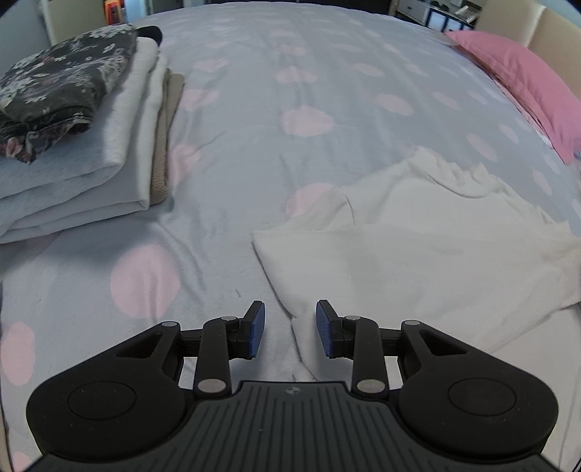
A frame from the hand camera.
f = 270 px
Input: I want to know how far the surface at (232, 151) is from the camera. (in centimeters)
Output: 29.5 centimeters
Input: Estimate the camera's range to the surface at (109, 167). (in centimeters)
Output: 15.9 centimeters
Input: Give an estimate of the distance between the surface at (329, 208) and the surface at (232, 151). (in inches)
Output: 5.2 inches
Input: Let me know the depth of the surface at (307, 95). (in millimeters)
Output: 379 millimeters
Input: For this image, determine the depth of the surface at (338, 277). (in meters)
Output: 0.223 meters
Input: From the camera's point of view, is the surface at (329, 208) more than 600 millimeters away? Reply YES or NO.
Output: NO
